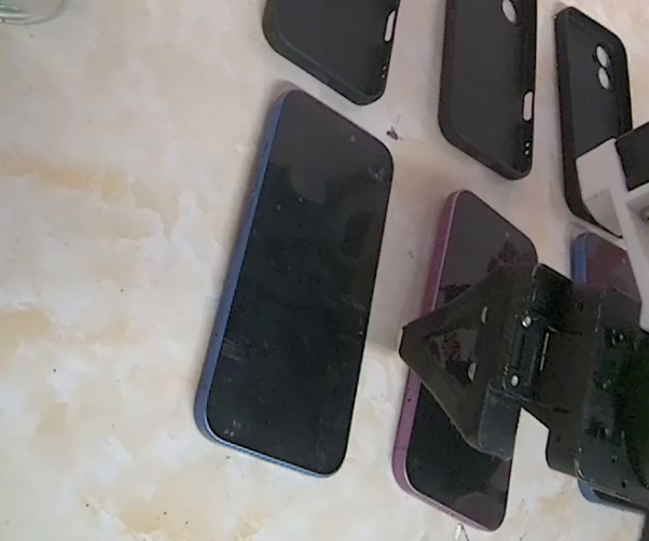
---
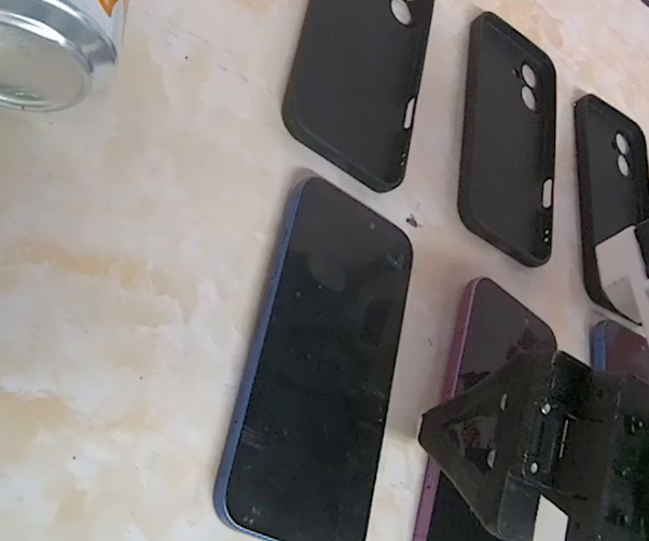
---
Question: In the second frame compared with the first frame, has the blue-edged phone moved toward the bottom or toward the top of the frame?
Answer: toward the bottom

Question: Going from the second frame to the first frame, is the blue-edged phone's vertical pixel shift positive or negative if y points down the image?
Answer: negative

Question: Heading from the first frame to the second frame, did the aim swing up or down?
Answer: up

